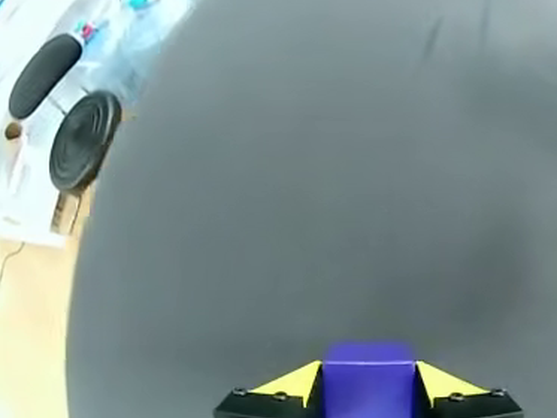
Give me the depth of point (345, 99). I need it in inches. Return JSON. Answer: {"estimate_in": 6.4}
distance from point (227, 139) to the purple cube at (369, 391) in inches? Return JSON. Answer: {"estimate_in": 5.7}
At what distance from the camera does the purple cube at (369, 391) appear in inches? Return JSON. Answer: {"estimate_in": 3.5}
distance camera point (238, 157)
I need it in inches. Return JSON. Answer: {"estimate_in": 6.7}
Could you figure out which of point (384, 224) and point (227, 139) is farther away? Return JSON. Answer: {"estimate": "point (227, 139)"}
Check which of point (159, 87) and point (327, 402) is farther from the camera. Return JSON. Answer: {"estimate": "point (159, 87)"}
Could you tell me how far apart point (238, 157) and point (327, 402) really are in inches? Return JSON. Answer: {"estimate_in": 5.0}
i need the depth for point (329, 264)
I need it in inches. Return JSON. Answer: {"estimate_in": 5.8}
